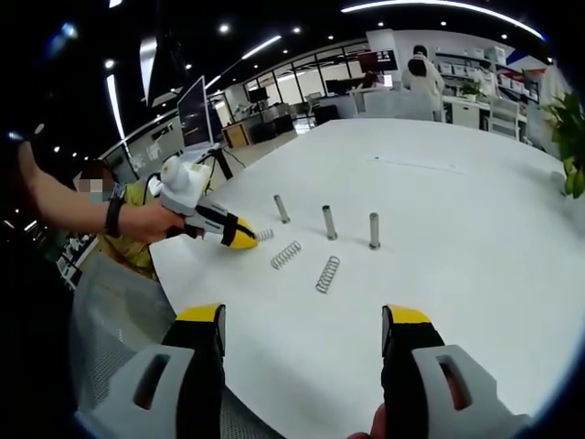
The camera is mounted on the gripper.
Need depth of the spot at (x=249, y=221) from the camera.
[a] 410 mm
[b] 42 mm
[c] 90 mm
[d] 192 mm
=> [a] 410 mm
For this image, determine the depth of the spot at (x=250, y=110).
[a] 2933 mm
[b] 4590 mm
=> [b] 4590 mm
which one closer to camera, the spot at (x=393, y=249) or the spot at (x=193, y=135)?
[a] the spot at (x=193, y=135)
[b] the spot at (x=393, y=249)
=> [b] the spot at (x=393, y=249)
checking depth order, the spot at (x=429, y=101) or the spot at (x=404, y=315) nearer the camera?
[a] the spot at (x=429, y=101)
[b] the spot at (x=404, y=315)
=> [b] the spot at (x=404, y=315)
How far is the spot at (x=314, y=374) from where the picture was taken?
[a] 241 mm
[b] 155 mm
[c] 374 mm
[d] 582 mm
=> [b] 155 mm
